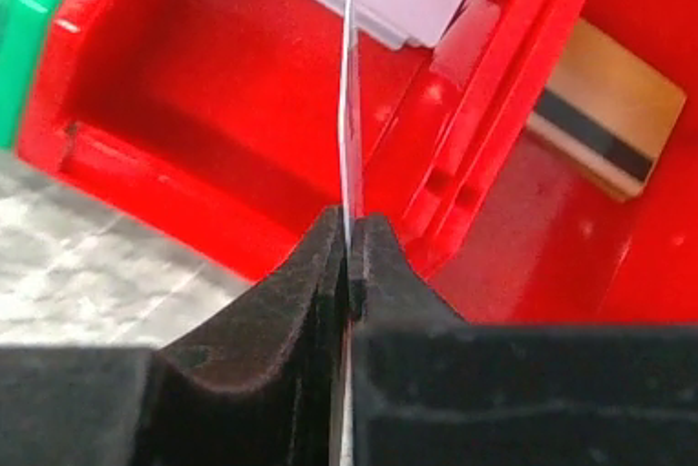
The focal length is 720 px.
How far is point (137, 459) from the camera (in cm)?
3.2
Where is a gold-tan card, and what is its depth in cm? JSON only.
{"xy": [607, 110], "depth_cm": 30.9}
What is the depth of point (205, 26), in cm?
27.8
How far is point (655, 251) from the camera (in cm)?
29.9
